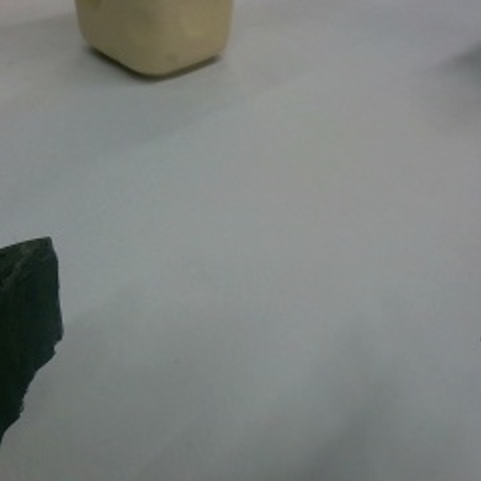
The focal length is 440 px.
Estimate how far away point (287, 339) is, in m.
0.156
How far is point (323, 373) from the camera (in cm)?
14.8
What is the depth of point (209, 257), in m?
0.179
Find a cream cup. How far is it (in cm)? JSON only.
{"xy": [153, 33], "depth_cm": 25.1}
